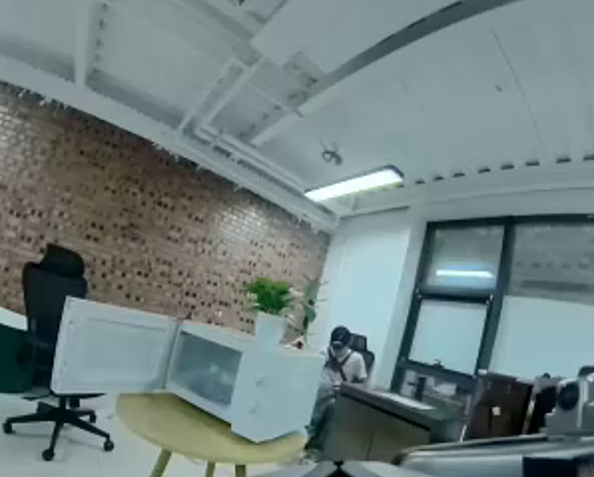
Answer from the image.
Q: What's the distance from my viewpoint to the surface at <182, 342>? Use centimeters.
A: 92.8 cm.
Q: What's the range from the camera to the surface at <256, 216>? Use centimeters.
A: 369.6 cm.
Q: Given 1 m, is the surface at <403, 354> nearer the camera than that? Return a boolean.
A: False
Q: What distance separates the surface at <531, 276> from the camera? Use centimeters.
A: 227.1 cm.
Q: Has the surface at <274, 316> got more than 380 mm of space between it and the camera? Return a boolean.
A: True
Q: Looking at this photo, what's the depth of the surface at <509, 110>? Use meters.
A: 1.914 m.
